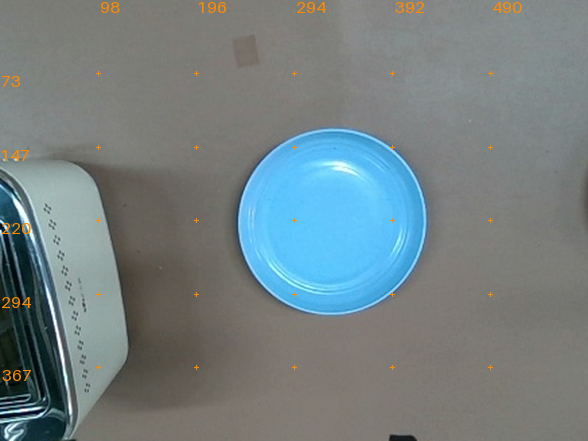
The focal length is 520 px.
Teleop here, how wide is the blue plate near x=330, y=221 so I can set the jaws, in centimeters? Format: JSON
{"estimate_cm": 20.1}

